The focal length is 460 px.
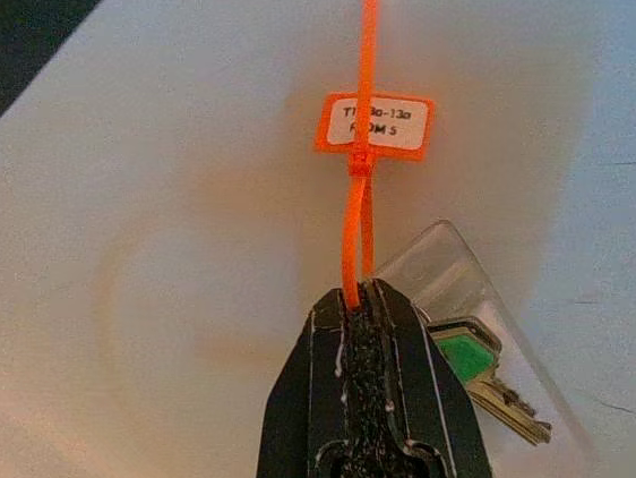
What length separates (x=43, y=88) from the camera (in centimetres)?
11.5

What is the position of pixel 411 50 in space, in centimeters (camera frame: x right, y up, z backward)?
(2.0, 4.1, -10.0)

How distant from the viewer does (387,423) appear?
67 mm

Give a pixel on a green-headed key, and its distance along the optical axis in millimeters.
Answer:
(474,363), 111 millimeters

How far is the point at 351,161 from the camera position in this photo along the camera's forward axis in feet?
0.322

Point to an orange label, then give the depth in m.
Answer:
(376, 124), 0.097 m

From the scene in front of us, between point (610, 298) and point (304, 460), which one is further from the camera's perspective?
point (610, 298)

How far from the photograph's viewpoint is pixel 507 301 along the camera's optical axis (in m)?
0.112

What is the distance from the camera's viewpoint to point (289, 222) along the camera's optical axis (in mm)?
115

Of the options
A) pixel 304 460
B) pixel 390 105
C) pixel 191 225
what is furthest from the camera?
pixel 191 225

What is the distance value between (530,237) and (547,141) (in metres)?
0.022

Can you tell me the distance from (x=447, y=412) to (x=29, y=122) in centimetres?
12.3

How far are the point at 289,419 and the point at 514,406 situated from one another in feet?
0.251

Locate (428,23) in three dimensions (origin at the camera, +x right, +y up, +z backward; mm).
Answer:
(23, 46, -97)

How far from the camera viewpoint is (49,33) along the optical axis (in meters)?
0.106

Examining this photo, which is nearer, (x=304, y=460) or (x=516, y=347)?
(x=304, y=460)

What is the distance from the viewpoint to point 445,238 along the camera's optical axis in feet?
0.354

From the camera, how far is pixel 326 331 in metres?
0.083

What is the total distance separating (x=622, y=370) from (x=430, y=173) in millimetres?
68
